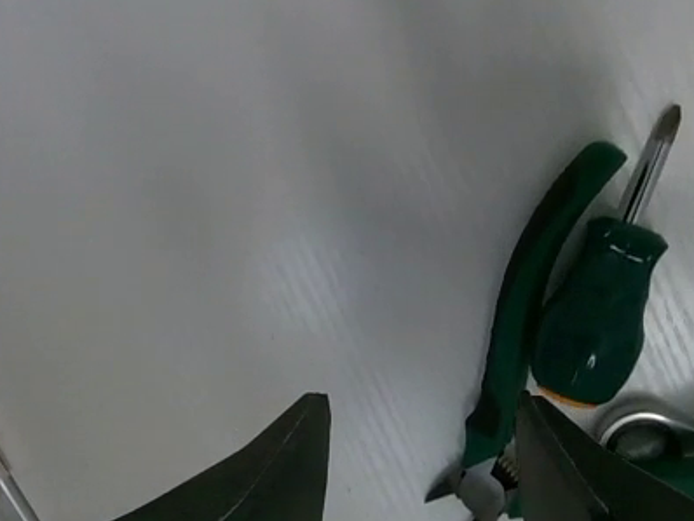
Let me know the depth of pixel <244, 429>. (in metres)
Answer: 0.271 metres
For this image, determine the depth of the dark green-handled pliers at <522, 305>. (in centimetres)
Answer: 21.6 centimetres
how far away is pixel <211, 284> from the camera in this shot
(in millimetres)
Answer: 261 millimetres
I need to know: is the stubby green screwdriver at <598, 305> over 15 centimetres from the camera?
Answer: yes
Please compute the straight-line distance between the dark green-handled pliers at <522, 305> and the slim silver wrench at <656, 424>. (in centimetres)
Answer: 6.3 centimetres
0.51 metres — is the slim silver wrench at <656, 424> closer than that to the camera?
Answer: yes
